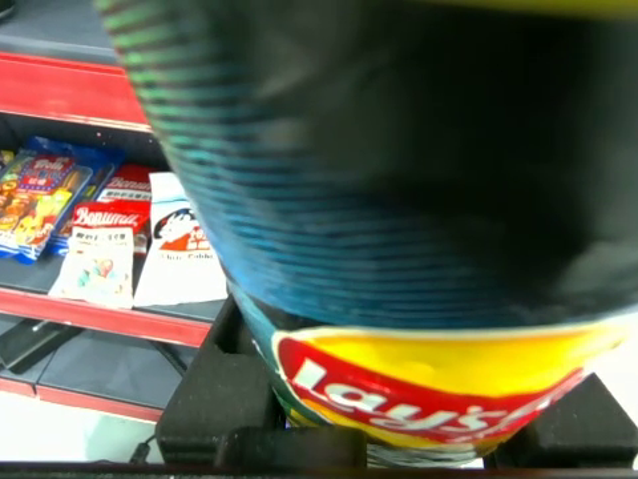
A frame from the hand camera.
Query: Guess how far the surface at (x=180, y=265) is from the lens.
Result: Around 65.6 cm.
Query: From the camera's point of view, how much farther is the surface at (x=31, y=341) than the surface at (x=7, y=184)?
Result: Around 25.8 cm.
Query: What's the camera depth reading for the surface at (x=129, y=393)?
Result: Around 97.9 cm.
